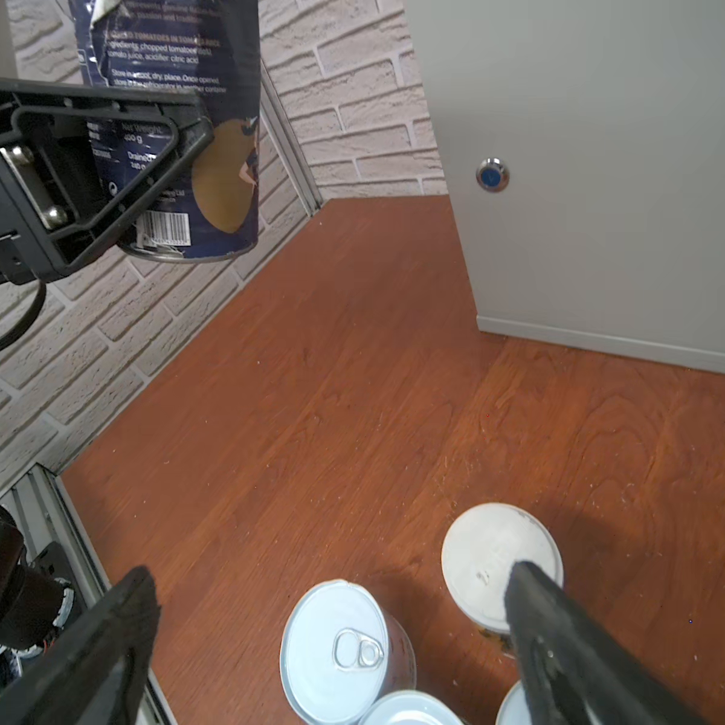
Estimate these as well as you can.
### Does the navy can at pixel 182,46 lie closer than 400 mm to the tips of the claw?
yes

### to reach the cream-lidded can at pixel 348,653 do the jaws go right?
yes

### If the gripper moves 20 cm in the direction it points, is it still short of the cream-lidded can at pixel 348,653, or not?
no

